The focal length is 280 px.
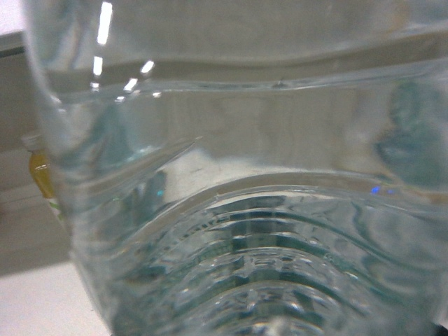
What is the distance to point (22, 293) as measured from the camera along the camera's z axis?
374mm

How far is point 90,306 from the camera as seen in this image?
33.0 cm

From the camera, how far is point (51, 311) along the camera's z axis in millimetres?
335

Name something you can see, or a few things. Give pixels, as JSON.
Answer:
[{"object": "clear water bottle", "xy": [252, 211]}]

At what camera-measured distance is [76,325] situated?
310 mm
